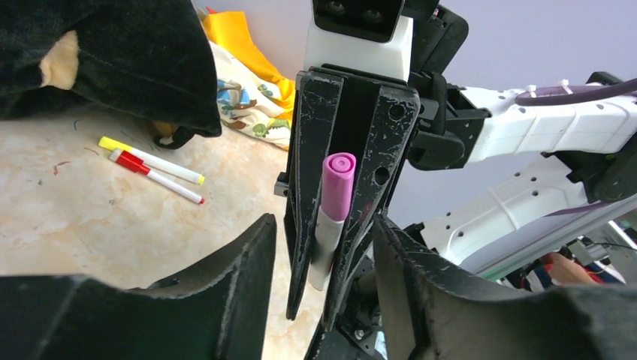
<question>If the camera photo were rotated 360 degrees, which side of the pink cap at pixel x=339, y=163 would the yellow cap at pixel x=109, y=144 appear on: left or right?
[A] right [B] left</question>
<answer>B</answer>
<question>Sweeping a vertical line from the image's left edge toward its right, would it reach the pink cap at pixel x=339, y=163 before the yellow cap at pixel x=109, y=144?
[A] yes [B] no</question>
<answer>B</answer>
